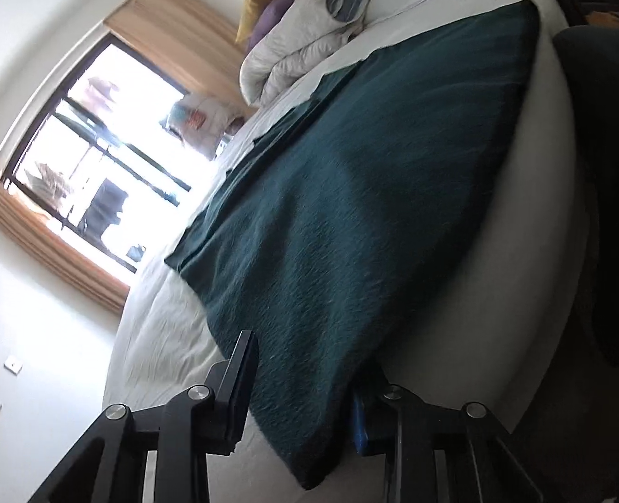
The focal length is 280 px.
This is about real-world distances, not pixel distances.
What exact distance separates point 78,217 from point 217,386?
310.0 centimetres

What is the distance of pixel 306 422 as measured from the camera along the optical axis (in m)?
0.090

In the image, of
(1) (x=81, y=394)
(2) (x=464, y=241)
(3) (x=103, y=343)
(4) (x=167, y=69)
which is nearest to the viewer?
(2) (x=464, y=241)

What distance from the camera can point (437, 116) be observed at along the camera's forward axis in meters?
0.160

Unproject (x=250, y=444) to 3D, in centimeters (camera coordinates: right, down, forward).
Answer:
(-2.9, 9.8, 11.7)

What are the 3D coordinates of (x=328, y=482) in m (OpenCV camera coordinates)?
(0.008, 0.086, 0.080)

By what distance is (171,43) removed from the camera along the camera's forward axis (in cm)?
190.5

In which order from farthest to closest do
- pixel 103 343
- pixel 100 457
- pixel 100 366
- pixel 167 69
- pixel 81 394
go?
pixel 167 69, pixel 103 343, pixel 100 366, pixel 81 394, pixel 100 457

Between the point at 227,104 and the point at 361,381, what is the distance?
2.594 m

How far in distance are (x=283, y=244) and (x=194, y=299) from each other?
14.9 centimetres

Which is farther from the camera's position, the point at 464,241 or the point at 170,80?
the point at 170,80

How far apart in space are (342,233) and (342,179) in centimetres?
5.4

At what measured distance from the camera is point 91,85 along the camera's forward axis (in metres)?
1.932

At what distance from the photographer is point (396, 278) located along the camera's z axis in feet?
0.339

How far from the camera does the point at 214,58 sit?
213.6 centimetres

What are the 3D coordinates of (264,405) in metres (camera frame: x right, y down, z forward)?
(-0.020, 0.069, 0.111)

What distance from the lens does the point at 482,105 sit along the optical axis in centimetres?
13.2

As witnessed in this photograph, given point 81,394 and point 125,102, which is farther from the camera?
point 125,102

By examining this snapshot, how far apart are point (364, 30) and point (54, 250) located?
2.690 m

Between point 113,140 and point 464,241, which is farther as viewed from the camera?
point 113,140

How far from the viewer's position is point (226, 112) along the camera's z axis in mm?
2158

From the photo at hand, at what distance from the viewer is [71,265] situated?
70.32 inches

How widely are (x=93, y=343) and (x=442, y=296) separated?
2.074 metres
